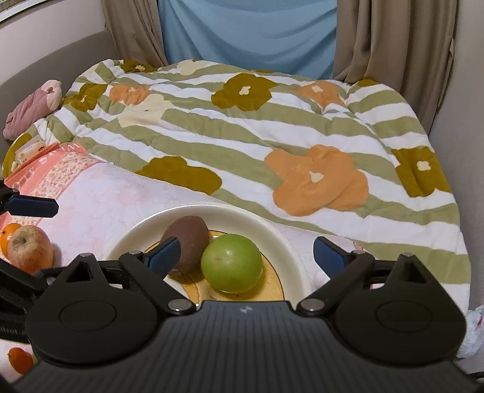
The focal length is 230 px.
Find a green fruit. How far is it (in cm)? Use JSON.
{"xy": [230, 264], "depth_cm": 17.0}
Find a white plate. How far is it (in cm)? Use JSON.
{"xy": [227, 219], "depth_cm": 22.6}
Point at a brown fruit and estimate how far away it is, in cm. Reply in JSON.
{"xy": [190, 229], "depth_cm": 20.4}
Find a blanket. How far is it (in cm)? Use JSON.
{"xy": [330, 157], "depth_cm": 57.9}
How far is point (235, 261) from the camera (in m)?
0.170
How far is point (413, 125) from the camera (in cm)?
63.3
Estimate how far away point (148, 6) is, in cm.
98.0
